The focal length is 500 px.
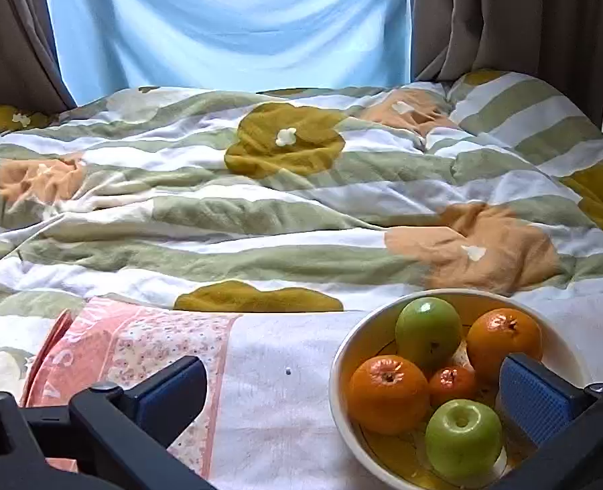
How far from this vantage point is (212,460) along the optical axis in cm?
34.4

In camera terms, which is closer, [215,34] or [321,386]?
[321,386]

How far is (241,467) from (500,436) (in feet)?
0.603

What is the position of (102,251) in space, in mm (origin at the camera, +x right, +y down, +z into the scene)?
(-367, 11, 868)

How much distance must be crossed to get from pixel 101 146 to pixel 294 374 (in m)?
0.945

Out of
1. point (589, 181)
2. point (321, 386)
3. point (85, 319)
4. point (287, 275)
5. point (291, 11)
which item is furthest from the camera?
point (291, 11)

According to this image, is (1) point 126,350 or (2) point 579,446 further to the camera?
(1) point 126,350

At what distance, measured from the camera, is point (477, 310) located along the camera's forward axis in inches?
16.12

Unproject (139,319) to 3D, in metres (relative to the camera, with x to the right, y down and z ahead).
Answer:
(-0.166, 0.075, 0.487)

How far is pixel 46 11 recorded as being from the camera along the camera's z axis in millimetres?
1312

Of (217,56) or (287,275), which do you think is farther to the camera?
(217,56)

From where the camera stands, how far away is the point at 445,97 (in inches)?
48.91

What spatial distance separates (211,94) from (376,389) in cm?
101.0

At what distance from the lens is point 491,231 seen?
794 mm

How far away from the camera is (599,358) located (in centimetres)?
37.5

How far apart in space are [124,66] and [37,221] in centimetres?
78.0

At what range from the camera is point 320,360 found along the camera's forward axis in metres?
0.412

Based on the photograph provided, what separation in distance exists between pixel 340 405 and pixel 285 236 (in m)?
0.512

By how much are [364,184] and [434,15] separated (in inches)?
24.61

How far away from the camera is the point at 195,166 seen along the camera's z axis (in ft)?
3.331

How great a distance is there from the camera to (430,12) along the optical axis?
119.5 centimetres

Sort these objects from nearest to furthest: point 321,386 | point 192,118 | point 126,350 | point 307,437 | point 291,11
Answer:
point 307,437
point 321,386
point 126,350
point 192,118
point 291,11

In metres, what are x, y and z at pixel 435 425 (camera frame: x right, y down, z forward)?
(0.085, 0.117, 0.300)
